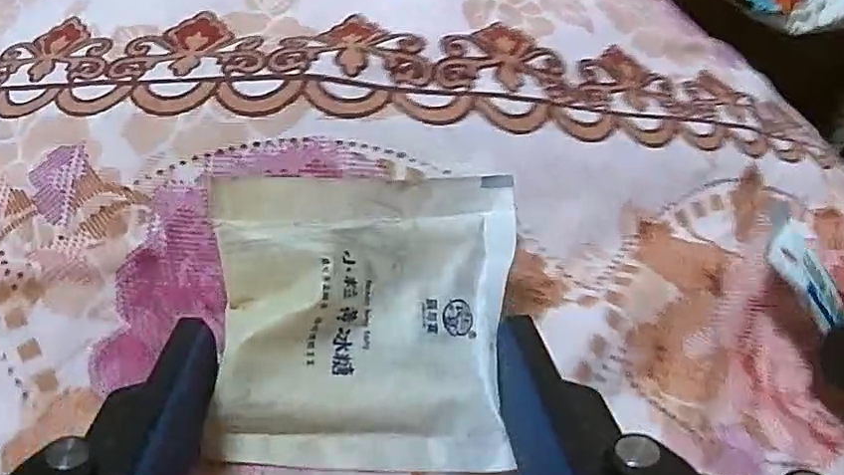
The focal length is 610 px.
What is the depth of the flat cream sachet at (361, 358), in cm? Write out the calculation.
Physical size ~ 5.9 cm
Edge pixels: (361, 178), (361, 470)
Apparent size = 470 - 178 = 292 px
Distance = focal length * physical size / apparent size = 610 * 5.9 / 292 = 12.3 cm
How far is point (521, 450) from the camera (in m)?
0.09
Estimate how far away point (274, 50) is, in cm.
17.9
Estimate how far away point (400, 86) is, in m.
0.17
